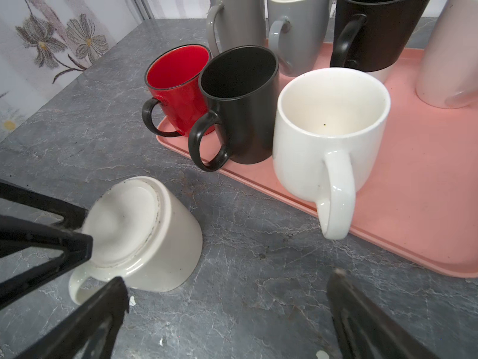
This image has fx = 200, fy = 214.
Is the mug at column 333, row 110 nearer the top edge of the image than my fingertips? Yes.
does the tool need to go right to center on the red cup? No.
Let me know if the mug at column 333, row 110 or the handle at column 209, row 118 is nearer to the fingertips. The handle.
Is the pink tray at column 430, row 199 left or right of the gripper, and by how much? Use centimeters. 19.1 centimeters to the right.
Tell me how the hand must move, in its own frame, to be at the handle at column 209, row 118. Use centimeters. 1.4 centimeters to the left; 4.3 centimeters up; 13.7 centimeters forward.
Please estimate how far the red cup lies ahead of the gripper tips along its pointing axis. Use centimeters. Around 25.7 centimeters.
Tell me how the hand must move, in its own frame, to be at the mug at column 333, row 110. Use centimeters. 10.7 centimeters to the right; 4.9 centimeters up; 14.0 centimeters forward.
